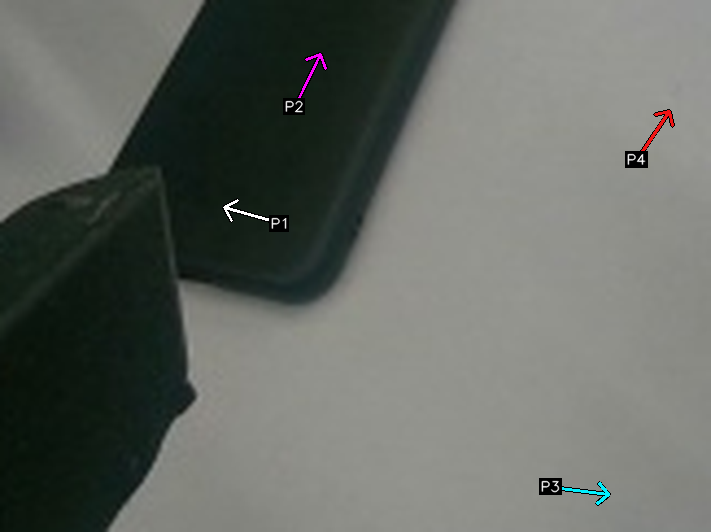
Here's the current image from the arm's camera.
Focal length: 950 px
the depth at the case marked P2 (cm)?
26.2 centimetres

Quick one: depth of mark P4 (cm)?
22.3 centimetres

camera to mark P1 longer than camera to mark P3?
Yes

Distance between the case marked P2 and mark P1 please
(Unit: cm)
5.0 centimetres

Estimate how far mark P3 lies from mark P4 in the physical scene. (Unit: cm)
9.5 centimetres

